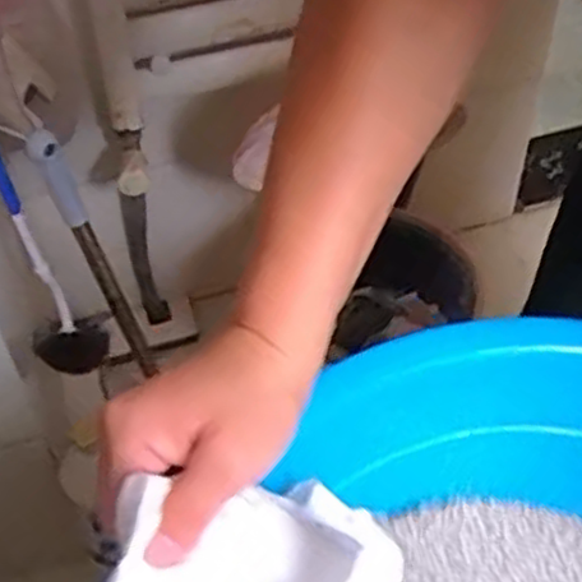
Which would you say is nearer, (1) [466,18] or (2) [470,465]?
(1) [466,18]

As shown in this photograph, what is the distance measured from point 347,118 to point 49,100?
2.006 feet

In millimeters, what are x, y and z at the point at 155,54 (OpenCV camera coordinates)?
(-151, -264, 922)

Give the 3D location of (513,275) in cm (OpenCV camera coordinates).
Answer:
(36.5, -2.9, 141.4)

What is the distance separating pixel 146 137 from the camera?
991mm

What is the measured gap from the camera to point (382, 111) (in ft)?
1.24

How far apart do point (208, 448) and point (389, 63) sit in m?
0.18

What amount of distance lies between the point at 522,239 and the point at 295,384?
1119 mm

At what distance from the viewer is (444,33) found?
37.8 cm

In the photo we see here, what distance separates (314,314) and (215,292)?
904mm

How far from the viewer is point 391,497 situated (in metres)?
0.50

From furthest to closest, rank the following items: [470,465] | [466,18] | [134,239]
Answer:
[134,239]
[470,465]
[466,18]

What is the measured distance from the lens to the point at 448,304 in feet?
3.23

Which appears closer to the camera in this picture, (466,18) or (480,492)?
(466,18)

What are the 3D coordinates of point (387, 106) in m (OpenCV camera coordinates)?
(0.043, -0.083, 0.378)

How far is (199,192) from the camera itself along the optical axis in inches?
44.30

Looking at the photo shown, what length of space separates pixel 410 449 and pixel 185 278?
0.80 m

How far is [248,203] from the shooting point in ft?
3.96

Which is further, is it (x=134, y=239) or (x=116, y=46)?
(x=134, y=239)

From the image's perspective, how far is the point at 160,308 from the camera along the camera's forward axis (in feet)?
4.17

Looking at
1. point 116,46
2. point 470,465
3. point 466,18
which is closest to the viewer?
point 466,18

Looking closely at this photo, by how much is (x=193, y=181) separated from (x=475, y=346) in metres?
0.68

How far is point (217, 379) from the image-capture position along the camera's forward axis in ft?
1.16
